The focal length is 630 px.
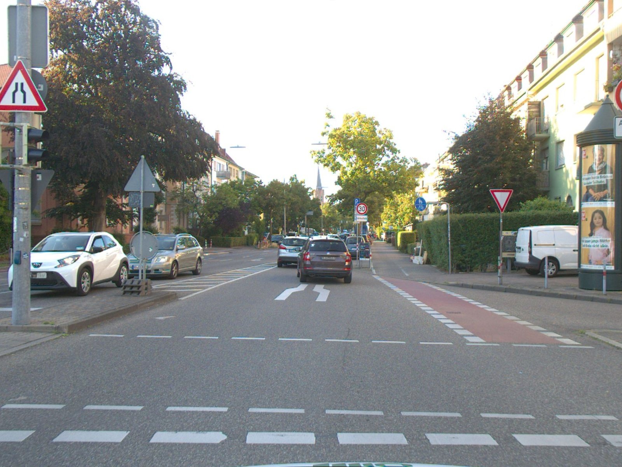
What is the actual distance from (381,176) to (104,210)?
1972 centimetres

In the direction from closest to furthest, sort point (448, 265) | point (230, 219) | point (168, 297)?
point (168, 297) < point (448, 265) < point (230, 219)

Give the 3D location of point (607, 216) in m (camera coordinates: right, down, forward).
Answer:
(8.47, -0.46, 17.71)

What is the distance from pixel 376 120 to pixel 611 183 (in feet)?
104

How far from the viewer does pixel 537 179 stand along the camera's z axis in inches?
1398

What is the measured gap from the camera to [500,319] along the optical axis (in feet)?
40.1

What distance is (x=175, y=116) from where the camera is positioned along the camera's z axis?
42103 millimetres

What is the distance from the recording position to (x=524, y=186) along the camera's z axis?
117 feet

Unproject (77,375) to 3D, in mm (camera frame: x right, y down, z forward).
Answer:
(-2528, 1466, 6892)

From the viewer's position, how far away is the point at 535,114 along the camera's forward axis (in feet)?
127

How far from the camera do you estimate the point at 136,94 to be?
4026 centimetres

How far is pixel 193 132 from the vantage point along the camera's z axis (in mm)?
43135

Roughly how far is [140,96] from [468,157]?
2064 cm

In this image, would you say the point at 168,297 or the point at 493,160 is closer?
the point at 168,297

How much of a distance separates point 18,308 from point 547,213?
21.0 m

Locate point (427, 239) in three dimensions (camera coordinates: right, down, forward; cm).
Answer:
(644, 35, 3466)

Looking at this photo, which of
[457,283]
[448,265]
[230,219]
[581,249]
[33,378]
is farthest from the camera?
[230,219]

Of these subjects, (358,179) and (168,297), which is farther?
(358,179)

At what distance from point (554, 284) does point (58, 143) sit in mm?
29662

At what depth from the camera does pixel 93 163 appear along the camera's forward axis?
38.0m

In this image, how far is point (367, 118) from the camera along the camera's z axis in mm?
48478

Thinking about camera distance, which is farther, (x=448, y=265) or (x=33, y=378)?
(x=448, y=265)

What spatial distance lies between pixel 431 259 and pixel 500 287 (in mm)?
14787
